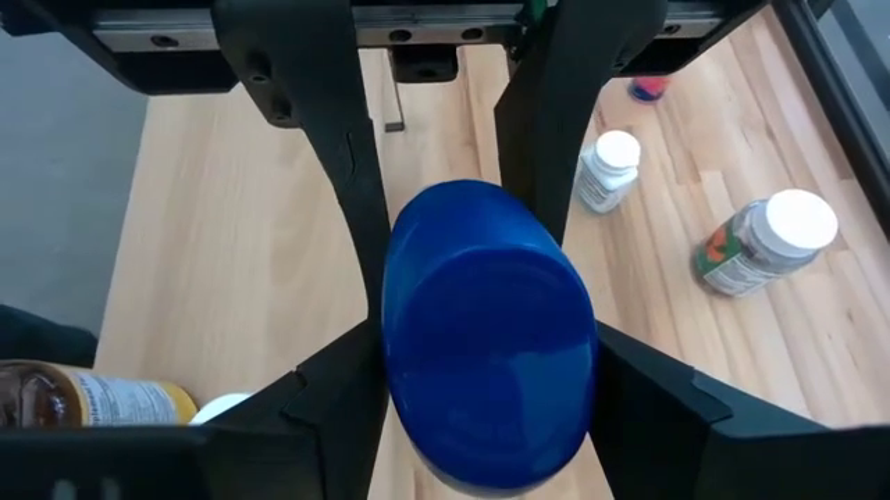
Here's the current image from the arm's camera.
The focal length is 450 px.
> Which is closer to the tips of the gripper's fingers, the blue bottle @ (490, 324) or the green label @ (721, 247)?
the blue bottle
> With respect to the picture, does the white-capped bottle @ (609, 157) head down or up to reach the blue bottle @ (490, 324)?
down
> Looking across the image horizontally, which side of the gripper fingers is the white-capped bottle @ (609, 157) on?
right
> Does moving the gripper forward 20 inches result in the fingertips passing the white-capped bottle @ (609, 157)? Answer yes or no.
yes
